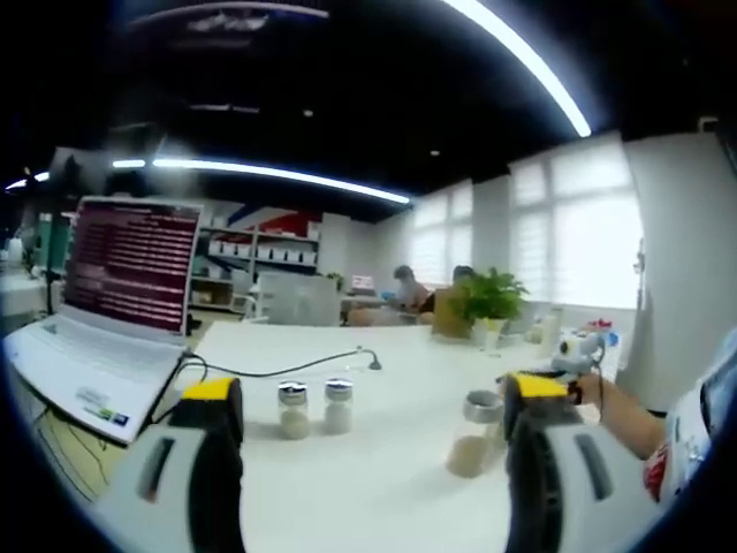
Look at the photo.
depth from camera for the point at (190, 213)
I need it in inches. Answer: 13 in.
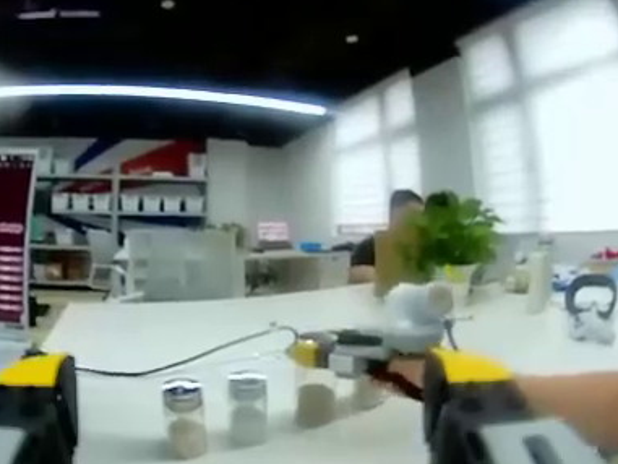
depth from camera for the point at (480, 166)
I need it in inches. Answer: 103 in.
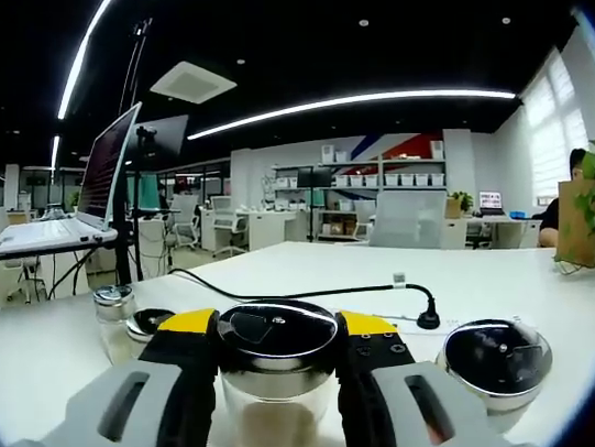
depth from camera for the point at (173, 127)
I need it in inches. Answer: 58 in.
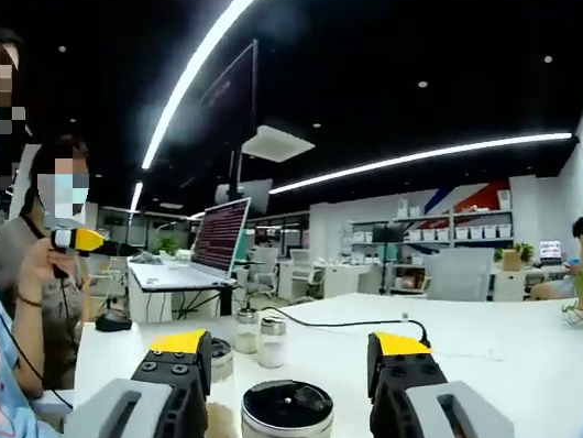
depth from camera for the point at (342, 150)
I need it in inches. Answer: 146 in.
